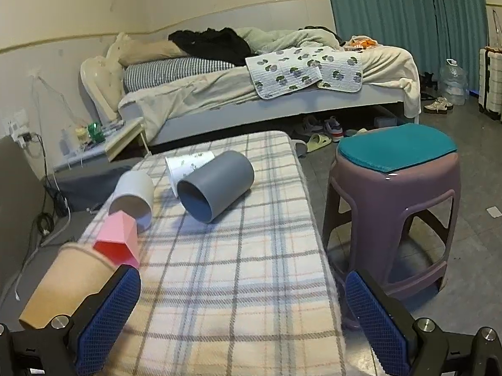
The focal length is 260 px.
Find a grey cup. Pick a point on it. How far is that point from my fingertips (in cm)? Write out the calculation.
Where the fingertips would meet: at (245, 266), depth ~ 12.9 cm
Grey cup: at (215, 186), depth ~ 34.3 cm
Forward = object depth - fingertip depth = 34.3 - 12.9 = 21.4 cm
Right of the fingertips ~ -3.9 cm
Down from the fingertips ~ -4.8 cm
Straight-line distance = sqrt(forward**2 + right**2 + down**2) = sqrt(21.4**2 + (-3.9)**2 + (-4.8)**2) = 22.3 cm
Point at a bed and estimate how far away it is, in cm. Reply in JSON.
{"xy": [265, 89], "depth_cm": 141.2}
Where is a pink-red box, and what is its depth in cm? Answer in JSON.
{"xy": [118, 238], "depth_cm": 28.1}
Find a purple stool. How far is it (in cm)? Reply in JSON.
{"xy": [396, 202], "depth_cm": 45.5}
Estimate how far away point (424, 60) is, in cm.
248.0
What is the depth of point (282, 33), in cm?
181.8
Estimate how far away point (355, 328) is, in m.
0.64
